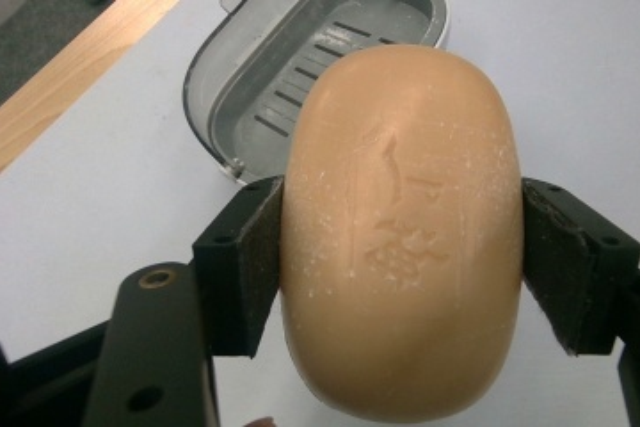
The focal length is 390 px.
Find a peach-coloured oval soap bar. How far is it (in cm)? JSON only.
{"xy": [402, 216], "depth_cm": 7.8}
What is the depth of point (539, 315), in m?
0.19
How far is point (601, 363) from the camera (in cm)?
17.9
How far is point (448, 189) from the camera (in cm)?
8.0
